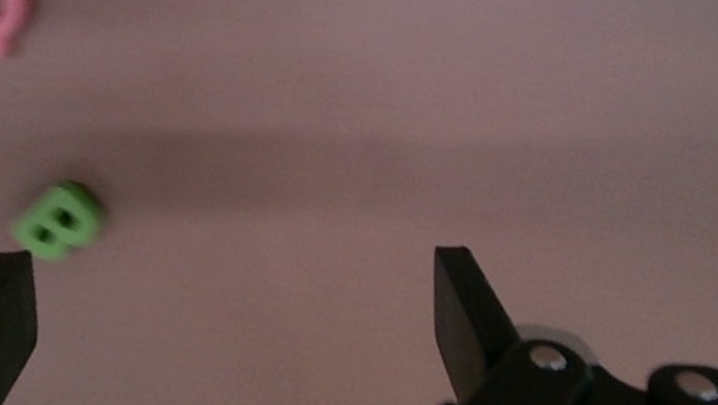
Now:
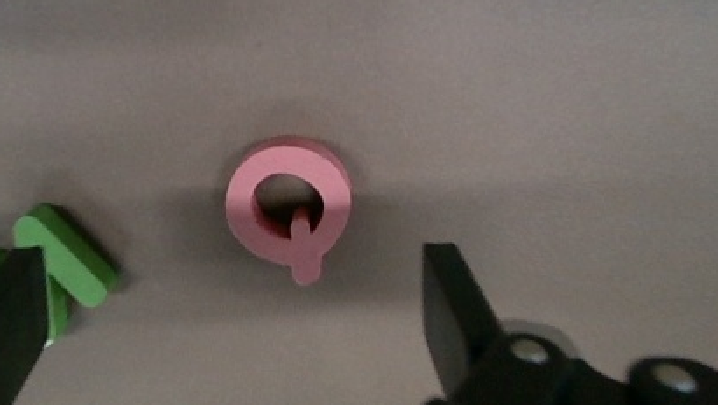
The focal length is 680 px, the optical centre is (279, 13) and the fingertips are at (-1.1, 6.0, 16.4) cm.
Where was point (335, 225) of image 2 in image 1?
[9, 16]
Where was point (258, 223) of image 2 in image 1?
out of view
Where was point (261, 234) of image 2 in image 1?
out of view
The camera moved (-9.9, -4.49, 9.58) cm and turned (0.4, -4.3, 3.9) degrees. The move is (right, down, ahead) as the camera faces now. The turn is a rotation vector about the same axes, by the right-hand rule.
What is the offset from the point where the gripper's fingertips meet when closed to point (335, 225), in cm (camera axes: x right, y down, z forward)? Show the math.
Match in image 1: (9, 16)
Lens distortion: small
Without the rotation = (9, 16) rotated by (-0.4, 4.3, -3.9) degrees = (67, 37)
Parallax in x = 67 − 335 = -268 px
Pixels from centre = 67 − 279 = -212 px
Depth = (focal length × move right − pixels from centre × move ahead) / parallax = (680 × (-9.9) − (-212) × 9.58) / (-268) = (-6732 − (-2030.96)) / (-268) = -4701.04 / (-268) = 17.5 cm
Right of the camera = (x − centre x) × depth / focal length = (335 − 279) × 17.5 / 680 = 1.4 cm
Down from the camera = (y − centre y) × depth / focal length = (225 − 13) × 17.5 / 680 = 5.5 cm
Offset = (right, down, depth) − fingertips = (1.4, 5.5, 17.5) − (-1.1, 6.0, 16.4) = (2.5, -0.5, 1.1) cm
Between the fingers? maybe
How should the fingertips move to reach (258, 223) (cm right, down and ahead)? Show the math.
Match in image 1: out of view, so can't triangulate
Depth by eye ≈ 17.6 cm
Right of the camera = (x − centre x) × depth / focal length = (258 − 279) × 17.6 / 680 = -0.5 cm
Down from the camera = (y − centre y) × depth / focal length = (223 − 13) × 17.6 / 680 = 5.4 cm
Offset = (right, down, depth) − fingertips = (-0.5, 5.4, 17.6) − (-1.1, 6.0, 16.4) = (0.6, -0.6, 1.2) cm
Between the fingers? maybe
